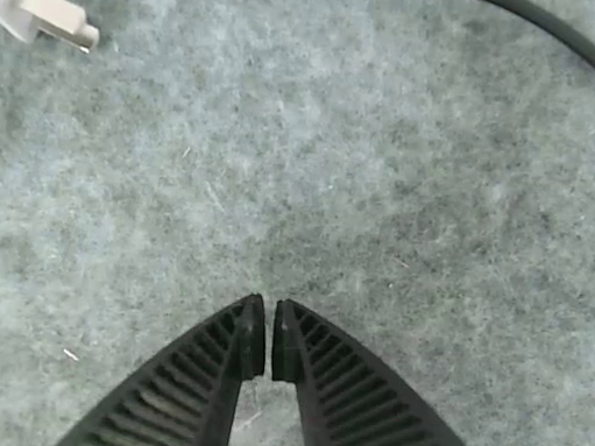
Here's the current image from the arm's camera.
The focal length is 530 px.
How much distance separates the camera from the spot at (246, 182)?
14.3 cm
What's the distance to the spot at (546, 192) from the camera position?
15.2 cm
Give an estimate of the distance between the spot at (546, 192) and the spot at (287, 42).
8.5 cm
Please tell me the depth of the spot at (468, 19) as seen from the camera.
14.8 cm
From where this photo was taken, how far away is the spot at (547, 191)?
15.2 cm
What distance separates the spot at (68, 363) from the camera?
14.0 cm
Estimate the real-world distance between the spot at (68, 363) and the spot at (487, 263).
11.8 cm
What's the depth of the spot at (487, 263) in this frame?
15.1 cm
